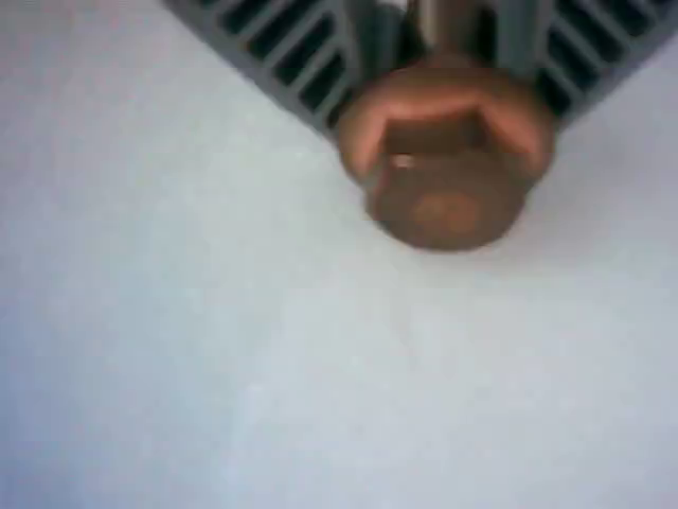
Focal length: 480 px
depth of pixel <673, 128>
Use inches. 4.3
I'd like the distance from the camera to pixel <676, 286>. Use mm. 135
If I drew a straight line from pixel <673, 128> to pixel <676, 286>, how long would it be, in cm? 5.0
